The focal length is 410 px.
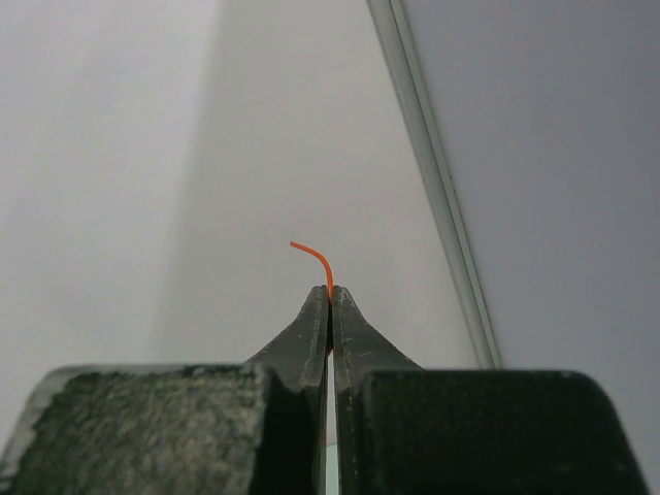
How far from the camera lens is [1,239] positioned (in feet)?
1.878

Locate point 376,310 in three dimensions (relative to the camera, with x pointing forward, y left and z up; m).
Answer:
(0.642, -0.067, -0.097)

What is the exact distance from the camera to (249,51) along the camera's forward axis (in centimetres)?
48.6

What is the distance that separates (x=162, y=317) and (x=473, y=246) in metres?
0.479

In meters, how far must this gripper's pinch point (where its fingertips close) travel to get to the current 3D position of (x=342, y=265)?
0.459

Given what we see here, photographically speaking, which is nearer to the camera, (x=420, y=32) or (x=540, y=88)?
(x=540, y=88)

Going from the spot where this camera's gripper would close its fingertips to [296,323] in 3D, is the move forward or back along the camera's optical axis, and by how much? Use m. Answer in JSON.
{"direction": "back", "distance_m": 0.043}

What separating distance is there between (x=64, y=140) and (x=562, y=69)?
569 mm

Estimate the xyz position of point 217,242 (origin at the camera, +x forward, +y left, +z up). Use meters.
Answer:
(0.585, 0.171, 0.011)

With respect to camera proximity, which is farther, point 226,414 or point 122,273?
point 122,273

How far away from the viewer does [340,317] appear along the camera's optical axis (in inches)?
4.32

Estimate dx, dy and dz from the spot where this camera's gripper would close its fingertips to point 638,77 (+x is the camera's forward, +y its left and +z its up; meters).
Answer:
(0.016, -0.127, 0.088)

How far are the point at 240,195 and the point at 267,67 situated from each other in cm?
16.9

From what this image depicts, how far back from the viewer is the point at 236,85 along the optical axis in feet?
1.645

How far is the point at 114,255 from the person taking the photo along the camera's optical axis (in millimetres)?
588

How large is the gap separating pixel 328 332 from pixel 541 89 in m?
0.221

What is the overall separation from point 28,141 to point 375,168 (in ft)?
1.505

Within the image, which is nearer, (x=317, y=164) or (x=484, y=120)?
(x=484, y=120)

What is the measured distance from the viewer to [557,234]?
292mm

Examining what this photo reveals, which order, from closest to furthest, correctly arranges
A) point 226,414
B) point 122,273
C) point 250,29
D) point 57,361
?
1. point 226,414
2. point 250,29
3. point 122,273
4. point 57,361

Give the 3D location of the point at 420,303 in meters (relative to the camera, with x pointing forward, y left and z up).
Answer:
(0.641, -0.136, -0.085)

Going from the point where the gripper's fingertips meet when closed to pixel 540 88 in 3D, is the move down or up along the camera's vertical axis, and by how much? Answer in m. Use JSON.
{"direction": "up", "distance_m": 0.114}

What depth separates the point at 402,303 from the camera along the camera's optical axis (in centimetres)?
63.9

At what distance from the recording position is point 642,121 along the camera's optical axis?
0.171 meters

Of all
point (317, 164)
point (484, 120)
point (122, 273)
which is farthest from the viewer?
point (122, 273)

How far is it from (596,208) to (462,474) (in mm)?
250

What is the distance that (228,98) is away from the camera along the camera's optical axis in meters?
0.507
